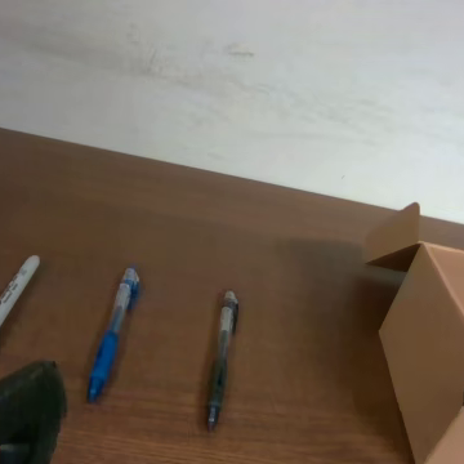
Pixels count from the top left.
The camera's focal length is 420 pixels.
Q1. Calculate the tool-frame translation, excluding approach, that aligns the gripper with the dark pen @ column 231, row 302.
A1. left: 3.5 cm / down: 14.7 cm

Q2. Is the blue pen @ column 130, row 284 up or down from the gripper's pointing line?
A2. down

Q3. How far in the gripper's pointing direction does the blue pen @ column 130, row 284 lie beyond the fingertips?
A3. approx. 23.3 cm

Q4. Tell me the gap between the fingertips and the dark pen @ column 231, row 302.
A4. approx. 27.9 cm

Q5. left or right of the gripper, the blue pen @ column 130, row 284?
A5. left

